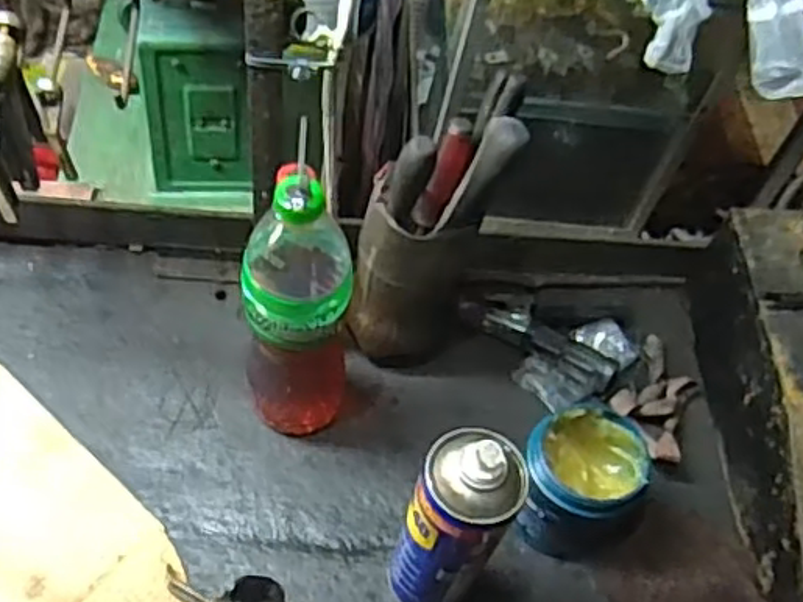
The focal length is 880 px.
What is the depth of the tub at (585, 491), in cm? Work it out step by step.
Opposite edges: (583, 406), (583, 559)
True size ≈ 12.2 cm
Size in pixels = 559 − 406 = 153 px
Distance = focal length × true size ÷ size in pixels = 880 × 12.2 ÷ 153 = 70.2 cm
